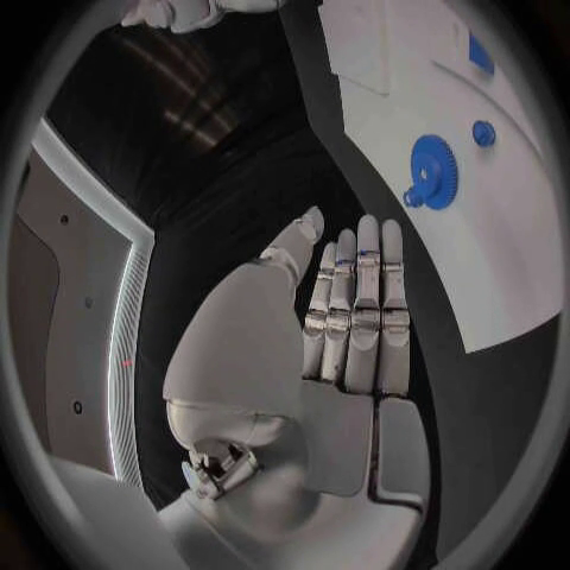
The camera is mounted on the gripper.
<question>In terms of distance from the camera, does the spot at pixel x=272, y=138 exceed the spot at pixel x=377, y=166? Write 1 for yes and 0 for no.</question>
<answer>1</answer>
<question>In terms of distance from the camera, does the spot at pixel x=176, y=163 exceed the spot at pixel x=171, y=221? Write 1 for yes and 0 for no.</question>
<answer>0</answer>
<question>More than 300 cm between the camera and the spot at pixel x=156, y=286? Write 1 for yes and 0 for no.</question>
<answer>0</answer>
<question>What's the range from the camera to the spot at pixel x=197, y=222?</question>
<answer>116.0 cm</answer>
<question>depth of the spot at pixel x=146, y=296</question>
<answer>121.6 cm</answer>
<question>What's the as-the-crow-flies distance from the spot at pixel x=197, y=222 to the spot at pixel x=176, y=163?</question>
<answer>48.8 cm</answer>
